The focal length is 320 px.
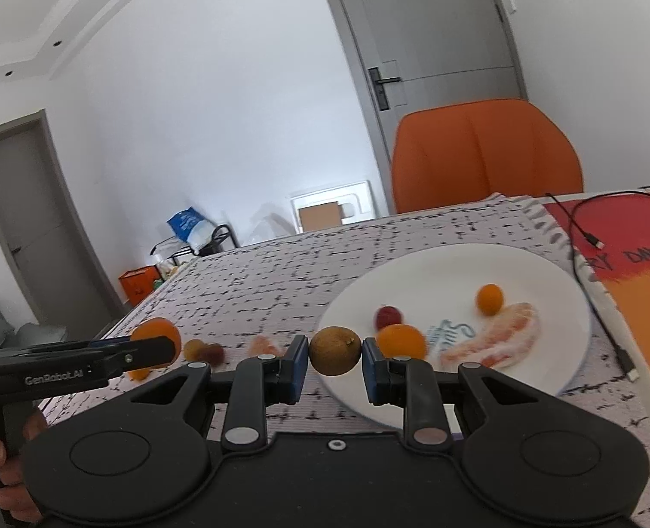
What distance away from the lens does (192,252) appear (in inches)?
79.85

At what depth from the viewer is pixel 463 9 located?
1115mm

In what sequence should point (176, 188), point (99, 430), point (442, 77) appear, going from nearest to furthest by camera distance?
point (99, 430) < point (442, 77) < point (176, 188)

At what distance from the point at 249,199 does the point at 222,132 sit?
454 millimetres

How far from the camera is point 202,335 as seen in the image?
348 millimetres

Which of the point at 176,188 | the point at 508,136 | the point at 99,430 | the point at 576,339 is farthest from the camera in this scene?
the point at 176,188

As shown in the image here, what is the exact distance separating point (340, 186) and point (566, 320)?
5.404 feet

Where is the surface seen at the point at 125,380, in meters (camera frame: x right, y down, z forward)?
(-0.242, 0.139, 0.314)

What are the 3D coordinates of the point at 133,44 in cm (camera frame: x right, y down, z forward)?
(-133.7, -151.1, 152.4)

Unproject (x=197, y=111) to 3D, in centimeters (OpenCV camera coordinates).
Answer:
(-79.2, -93.6, 170.8)

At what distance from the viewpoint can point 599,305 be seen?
18.7 cm

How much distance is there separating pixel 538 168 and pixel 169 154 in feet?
6.768

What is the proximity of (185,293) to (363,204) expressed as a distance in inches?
53.73

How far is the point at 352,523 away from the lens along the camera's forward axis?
3.6 centimetres

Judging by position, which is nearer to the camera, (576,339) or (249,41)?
(576,339)

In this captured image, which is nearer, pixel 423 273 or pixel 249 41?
pixel 423 273

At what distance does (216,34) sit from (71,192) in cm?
191.5

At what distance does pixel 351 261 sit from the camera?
41.0cm

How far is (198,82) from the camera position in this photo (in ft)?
5.295

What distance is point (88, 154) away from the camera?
1.996m

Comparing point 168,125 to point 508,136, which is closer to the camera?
point 508,136

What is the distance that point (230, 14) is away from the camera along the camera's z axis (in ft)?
4.496

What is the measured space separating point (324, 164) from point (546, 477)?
69.88 inches
